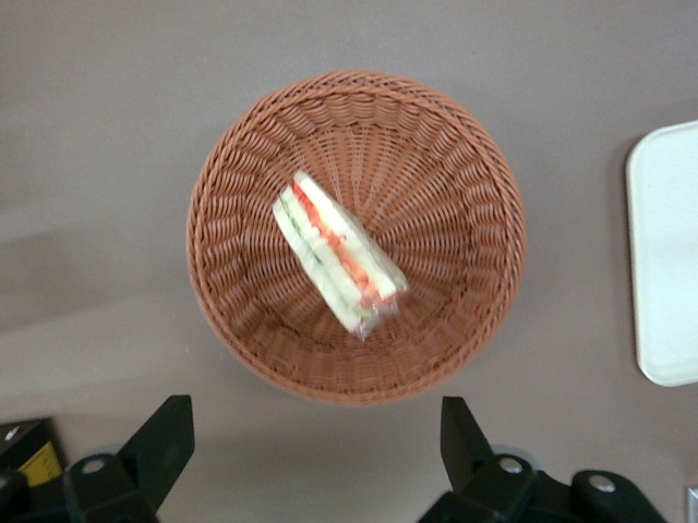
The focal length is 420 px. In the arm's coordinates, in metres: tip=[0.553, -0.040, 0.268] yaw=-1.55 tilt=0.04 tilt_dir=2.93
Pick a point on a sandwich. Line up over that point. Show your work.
Sandwich: pixel (336, 253)
Where the gripper would land: (335, 298)
Error right in the image ~ 0.000 m
Error up in the image ~ 0.030 m
Image right, in the arm's axes = (cos(yaw), sin(yaw)) = (cos(-1.55), sin(-1.55)) = (0.021, -1.000)
Image up, in the arm's axes = (-sin(yaw), cos(yaw)) = (1.000, 0.021)
Move = error right * image right + error up * image up = 0.000 * (0.021, -1.000) + 0.030 * (1.000, 0.021) = (0.030, 0.001) m
Goal = tip + move = (0.553, -0.040) + (0.030, 0.001) = (0.583, -0.039) m
Length of the move = sqrt(0.030**2 + 0.001**2) = 0.030 m
Lined up already (within 0.02 m)? 0.030 >= 0.02, so no
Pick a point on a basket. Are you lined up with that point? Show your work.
Basket: pixel (458, 217)
Where the gripper would land: (335, 298)
Error right in the image ~ 0.113 m
Error up in the image ~ 0.050 m
Image right, in the arm's axes = (cos(yaw), sin(yaw)) = (cos(-1.55), sin(-1.55)) = (0.021, -1.000)
Image up, in the arm's axes = (-sin(yaw), cos(yaw)) = (1.000, 0.021)
Move = error right * image right + error up * image up = 0.113 * (0.021, -1.000) + 0.050 * (1.000, 0.021) = (0.052, -0.112) m
Goal = tip + move = (0.553, -0.040) + (0.052, -0.112) = (0.605, -0.152) m
Length of the move = sqrt(0.052**2 + (-0.112)**2) = 0.123 m
Lined up (within 0.02 m)? 0.123 >= 0.02, so no
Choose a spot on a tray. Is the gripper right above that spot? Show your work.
Tray: pixel (668, 250)
Where the gripper would land: (335, 298)
Error right in the image ~ 0.326 m
Error up in the image ~ 0.014 m
Image right, in the arm's axes = (cos(yaw), sin(yaw)) = (cos(-1.55), sin(-1.55)) = (0.021, -1.000)
Image up, in the arm's axes = (-sin(yaw), cos(yaw)) = (1.000, 0.021)
Move = error right * image right + error up * image up = 0.326 * (0.021, -1.000) + 0.014 * (1.000, 0.021) = (0.021, -0.326) m
Goal = tip + move = (0.553, -0.040) + (0.021, -0.326) = (0.574, -0.366) m
Length of the move = sqrt(0.021**2 + (-0.326)**2) = 0.327 m
Lined up (within 0.02 m)? 0.327 >= 0.02, so no
